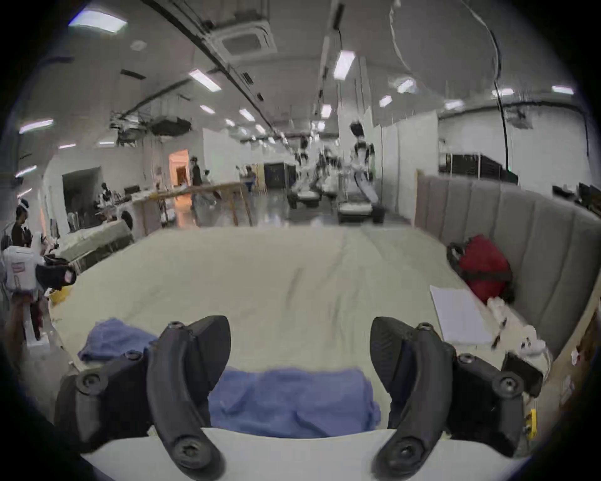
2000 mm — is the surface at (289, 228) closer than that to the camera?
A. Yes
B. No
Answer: A. Yes
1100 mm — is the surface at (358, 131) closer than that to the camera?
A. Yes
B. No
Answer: B. No
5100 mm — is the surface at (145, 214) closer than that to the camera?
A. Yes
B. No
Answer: A. Yes
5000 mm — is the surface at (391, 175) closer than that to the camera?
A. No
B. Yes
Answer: B. Yes
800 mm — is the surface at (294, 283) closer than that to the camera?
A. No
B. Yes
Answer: B. Yes
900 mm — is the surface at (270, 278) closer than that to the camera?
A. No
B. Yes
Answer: B. Yes
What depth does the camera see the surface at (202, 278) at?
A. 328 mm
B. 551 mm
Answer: B. 551 mm
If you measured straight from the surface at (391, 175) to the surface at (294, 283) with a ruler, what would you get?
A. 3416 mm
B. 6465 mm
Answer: A. 3416 mm
